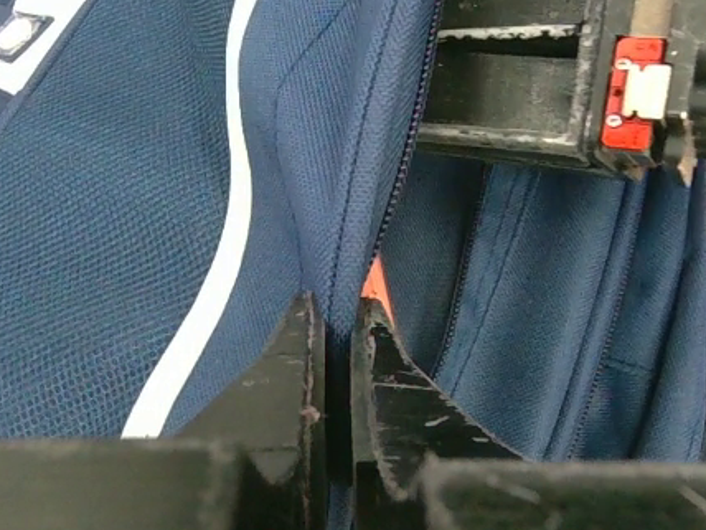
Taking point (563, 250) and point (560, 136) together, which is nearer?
point (560, 136)

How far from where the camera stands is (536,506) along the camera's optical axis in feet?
0.107

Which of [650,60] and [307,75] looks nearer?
[650,60]

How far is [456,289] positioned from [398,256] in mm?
19

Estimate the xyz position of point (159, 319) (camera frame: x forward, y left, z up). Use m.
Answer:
(0.196, 0.053, -0.015)

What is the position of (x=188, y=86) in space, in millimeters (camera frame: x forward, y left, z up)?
(223, 52, 57)

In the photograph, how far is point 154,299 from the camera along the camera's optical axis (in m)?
0.198

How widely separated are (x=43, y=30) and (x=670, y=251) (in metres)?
0.228

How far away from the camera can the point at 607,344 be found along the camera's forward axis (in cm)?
20.4

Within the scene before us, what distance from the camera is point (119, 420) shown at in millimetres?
184

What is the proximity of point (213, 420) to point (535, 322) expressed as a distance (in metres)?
0.131

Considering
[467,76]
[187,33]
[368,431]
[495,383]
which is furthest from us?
[187,33]

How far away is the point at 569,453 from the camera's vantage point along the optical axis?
191 millimetres

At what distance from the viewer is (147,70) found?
22.6cm

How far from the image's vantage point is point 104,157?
21.8 cm

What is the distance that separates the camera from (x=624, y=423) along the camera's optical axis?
20.3 centimetres

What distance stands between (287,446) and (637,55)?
0.092 meters

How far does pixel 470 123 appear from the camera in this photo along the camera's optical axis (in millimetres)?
154

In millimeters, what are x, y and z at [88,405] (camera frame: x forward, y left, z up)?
(186, 69, -36)

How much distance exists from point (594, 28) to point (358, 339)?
71 millimetres

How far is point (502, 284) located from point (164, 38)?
0.438 feet

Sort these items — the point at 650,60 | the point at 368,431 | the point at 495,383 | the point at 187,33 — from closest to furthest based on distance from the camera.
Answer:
the point at 368,431 → the point at 650,60 → the point at 495,383 → the point at 187,33

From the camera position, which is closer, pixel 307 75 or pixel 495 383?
pixel 307 75
